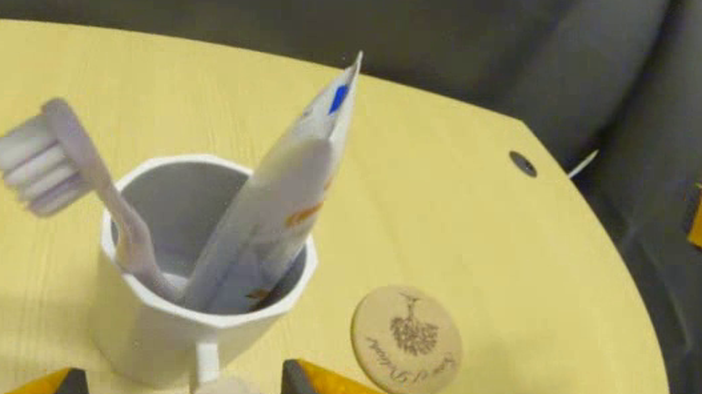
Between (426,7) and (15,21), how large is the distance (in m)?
0.558

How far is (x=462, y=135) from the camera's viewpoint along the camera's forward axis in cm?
58.9

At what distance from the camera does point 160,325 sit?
0.122m

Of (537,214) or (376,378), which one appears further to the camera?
(537,214)

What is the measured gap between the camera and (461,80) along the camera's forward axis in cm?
68.7

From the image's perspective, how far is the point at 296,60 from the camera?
0.520 m

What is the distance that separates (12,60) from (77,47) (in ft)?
0.249

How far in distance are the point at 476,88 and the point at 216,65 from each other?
0.461 metres

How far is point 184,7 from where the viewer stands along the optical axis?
1.490ft

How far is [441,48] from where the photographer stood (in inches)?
24.97

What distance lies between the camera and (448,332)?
1.001 ft

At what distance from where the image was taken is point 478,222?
0.448 m

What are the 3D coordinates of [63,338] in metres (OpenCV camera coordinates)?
(-0.135, 0.085, 0.166)

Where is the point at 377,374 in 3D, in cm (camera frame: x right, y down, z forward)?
(2.6, 12.3, 24.9)

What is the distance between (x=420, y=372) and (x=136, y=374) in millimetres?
183

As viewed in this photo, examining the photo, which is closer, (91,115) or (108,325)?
(108,325)

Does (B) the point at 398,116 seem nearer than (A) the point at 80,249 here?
No
